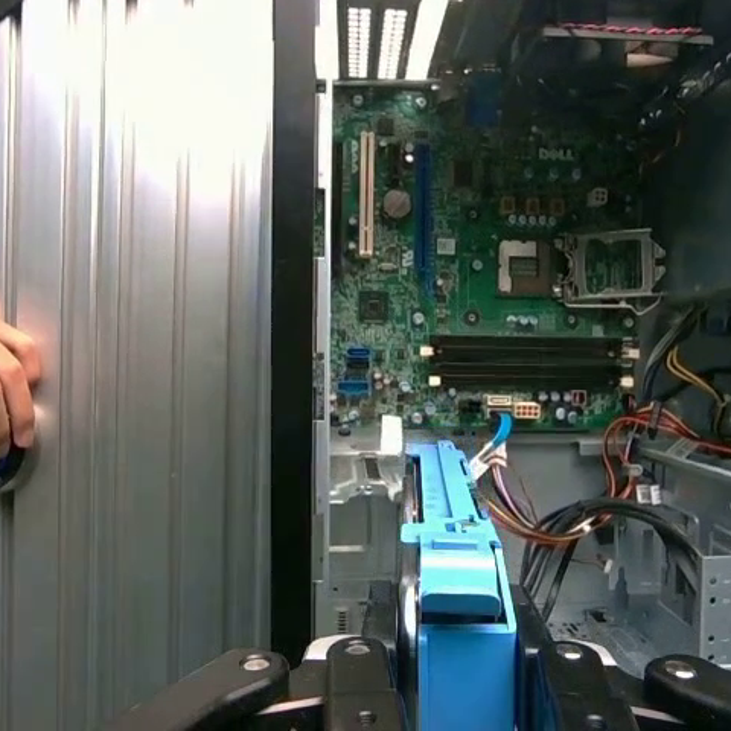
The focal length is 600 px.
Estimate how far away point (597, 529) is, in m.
0.462
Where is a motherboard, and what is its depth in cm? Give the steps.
Position in the image: (497, 270)
Edges: (489, 416), (498, 122)
Span in pixels = √((498 − 489)² + (416 − 122)²) = 294 px
Physical span ≈ 21.3 cm
Distance = focal length × physical span / span in pixels = 600 × 21.3 / 294 = 43.5 cm
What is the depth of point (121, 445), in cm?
43.9
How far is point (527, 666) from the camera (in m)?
0.119
